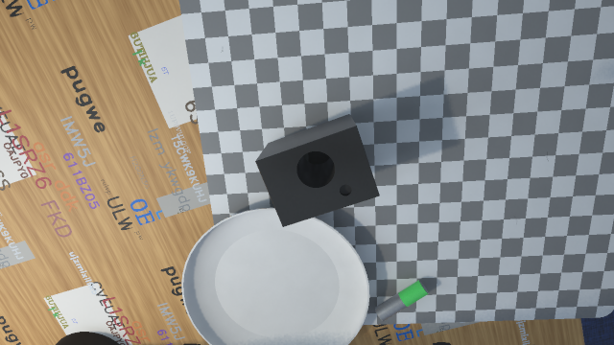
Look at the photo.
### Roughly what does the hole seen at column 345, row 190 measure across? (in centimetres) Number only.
0.8

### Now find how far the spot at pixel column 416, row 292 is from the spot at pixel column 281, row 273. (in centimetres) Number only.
12.5

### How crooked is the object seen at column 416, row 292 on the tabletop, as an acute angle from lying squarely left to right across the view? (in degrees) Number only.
39

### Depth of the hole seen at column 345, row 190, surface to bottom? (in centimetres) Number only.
0.3

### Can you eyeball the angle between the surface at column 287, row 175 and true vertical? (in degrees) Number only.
90

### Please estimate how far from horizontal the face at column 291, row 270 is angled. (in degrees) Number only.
0

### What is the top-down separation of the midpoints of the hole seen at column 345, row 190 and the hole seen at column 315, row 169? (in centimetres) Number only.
2.5

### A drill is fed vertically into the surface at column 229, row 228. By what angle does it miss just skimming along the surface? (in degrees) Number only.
68

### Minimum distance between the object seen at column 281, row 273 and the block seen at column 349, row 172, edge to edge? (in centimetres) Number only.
0.5

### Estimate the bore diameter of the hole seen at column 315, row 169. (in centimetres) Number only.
2.6

